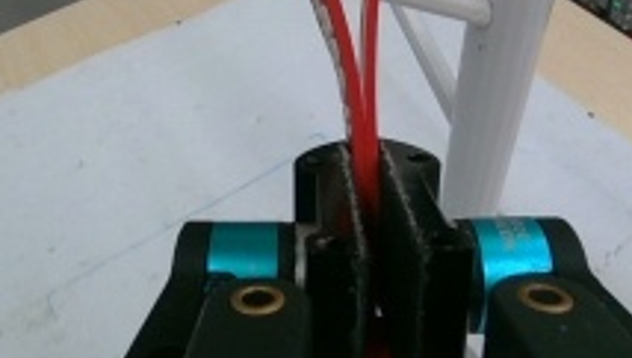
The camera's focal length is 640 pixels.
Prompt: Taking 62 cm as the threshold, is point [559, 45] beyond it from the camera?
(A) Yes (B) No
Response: (B) No

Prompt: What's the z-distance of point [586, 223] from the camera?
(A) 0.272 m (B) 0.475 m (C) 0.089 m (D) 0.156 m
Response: (A) 0.272 m

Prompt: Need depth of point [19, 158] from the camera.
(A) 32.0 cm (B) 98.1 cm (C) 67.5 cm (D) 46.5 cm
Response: (A) 32.0 cm

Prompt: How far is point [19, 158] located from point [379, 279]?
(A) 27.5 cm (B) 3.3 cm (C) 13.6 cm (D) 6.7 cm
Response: (A) 27.5 cm

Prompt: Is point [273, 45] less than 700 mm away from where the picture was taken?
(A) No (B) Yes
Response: (B) Yes

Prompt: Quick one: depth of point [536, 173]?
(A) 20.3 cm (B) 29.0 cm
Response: (B) 29.0 cm

